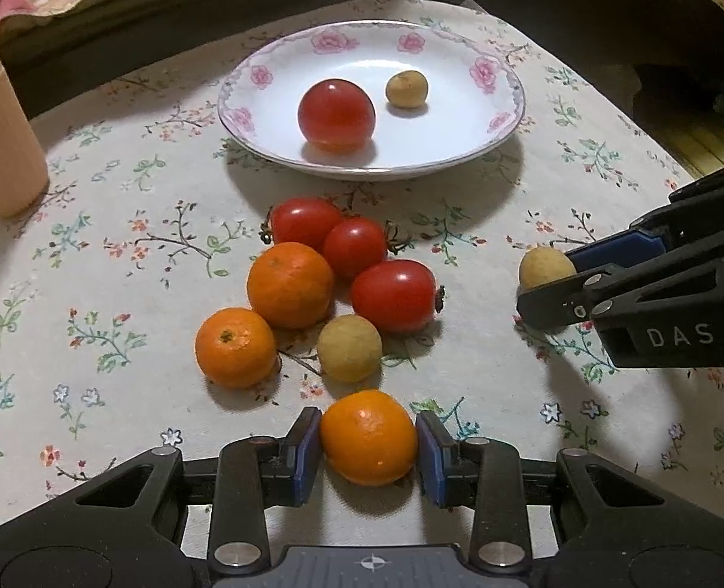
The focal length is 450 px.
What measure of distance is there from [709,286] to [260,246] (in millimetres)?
193

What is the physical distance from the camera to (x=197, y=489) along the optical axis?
93 millimetres

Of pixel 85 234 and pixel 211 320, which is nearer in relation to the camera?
pixel 211 320

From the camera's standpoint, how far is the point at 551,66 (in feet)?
1.066

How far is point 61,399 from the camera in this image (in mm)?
171

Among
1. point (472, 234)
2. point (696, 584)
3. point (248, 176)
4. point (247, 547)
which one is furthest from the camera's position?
point (248, 176)

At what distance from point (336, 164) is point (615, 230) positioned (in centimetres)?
16.2

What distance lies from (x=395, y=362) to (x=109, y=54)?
0.343 meters

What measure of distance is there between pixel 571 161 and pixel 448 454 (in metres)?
0.224

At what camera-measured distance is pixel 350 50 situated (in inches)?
11.91

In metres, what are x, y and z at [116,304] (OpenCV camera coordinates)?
(-0.123, 0.004, 0.202)

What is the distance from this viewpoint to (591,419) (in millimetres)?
167

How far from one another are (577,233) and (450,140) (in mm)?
92

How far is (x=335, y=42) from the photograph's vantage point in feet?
0.983

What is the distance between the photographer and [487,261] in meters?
0.214

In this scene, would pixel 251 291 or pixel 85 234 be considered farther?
pixel 85 234

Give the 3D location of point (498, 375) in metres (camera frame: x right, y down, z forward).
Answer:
(0.057, 0.034, 0.180)

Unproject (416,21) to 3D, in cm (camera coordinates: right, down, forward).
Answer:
(4.9, -25.6, 36.2)

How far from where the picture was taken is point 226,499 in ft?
0.250

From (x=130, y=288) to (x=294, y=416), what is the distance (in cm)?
11.1

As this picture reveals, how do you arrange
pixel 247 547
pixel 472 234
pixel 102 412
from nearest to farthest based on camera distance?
1. pixel 247 547
2. pixel 102 412
3. pixel 472 234

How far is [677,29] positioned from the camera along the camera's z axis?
550mm

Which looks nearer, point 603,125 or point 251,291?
point 251,291
